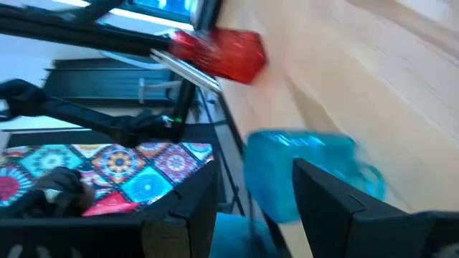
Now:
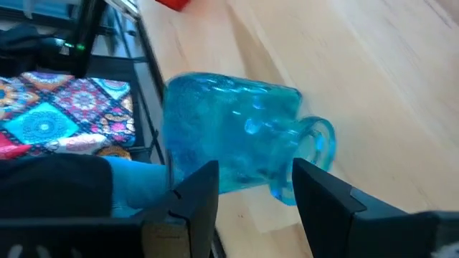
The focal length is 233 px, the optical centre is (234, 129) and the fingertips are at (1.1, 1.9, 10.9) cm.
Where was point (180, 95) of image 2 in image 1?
[255, 148]
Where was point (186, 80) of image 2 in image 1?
[260, 136]
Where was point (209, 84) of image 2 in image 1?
[277, 138]
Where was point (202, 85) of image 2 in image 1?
[272, 139]
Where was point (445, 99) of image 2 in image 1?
out of view
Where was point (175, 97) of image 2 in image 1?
[251, 150]
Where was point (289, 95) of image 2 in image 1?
[342, 143]
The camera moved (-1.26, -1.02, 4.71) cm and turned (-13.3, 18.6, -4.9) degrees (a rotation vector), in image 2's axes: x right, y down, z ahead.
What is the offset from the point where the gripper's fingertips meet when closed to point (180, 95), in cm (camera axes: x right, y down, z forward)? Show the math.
In image 1: (255, 148)
Lens distortion: small
With the camera's turn undone = (255, 148) rotated by (13.3, -18.6, 4.9) degrees = (179, 91)
Shift in y = 91 - 95 = -4 px, too small to triangulate
Estimated depth: about 15.5 cm
Right of the camera = (x - centre x) * depth / focal length = (180 - 234) * 15.5 / 233 = -3.6 cm
Down from the camera = (y - centre y) * depth / focal length = (95 - 129) * 15.5 / 233 = -2.3 cm
From the fingertips = (right, down, depth) - fingertips = (-3.6, -2.3, 15.5) - (1.1, 1.9, 10.9) = (-4.7, -4.2, 4.6) cm
Between the fingers? no
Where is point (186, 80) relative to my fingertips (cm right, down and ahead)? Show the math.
In image 1: (260, 136)
Lens distortion: small
With the camera's turn undone = (260, 136) rotated by (13.3, -18.6, 4.9) degrees = (185, 79)
Shift in x = 185 - 186 = -1 px, too small to triangulate
Estimated depth: about 15.4 cm
Right of the camera = (x - centre x) * depth / focal length = (186 - 234) * 15.4 / 233 = -3.2 cm
Down from the camera = (y - centre y) * depth / focal length = (80 - 129) * 15.4 / 233 = -3.2 cm
From the fingertips = (right, down, depth) - fingertips = (-3.2, -3.2, 15.4) - (1.1, 1.9, 10.9) = (-4.3, -5.1, 4.5) cm
Between the fingers? no
